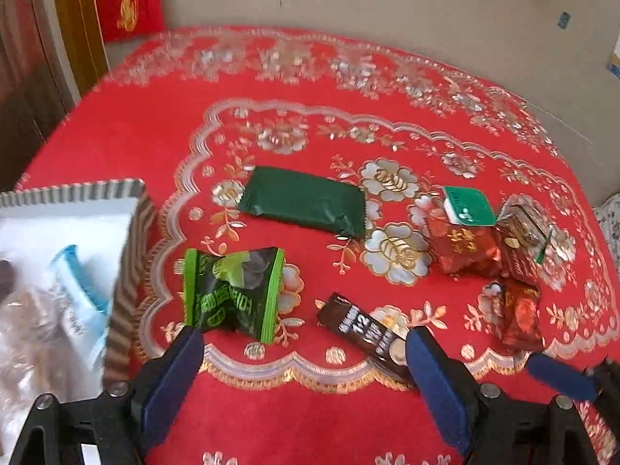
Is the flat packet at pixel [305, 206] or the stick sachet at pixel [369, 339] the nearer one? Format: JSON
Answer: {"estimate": "stick sachet"}
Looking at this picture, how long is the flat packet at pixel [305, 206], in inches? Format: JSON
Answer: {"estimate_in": 3.8}
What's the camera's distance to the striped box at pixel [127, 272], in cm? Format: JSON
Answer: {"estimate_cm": 15.3}
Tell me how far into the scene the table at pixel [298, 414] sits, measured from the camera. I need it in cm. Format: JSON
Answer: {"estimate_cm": 15.4}
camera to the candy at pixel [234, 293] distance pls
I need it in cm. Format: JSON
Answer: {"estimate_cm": 15.4}
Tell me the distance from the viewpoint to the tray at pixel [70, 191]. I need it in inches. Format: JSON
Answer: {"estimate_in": 6.6}
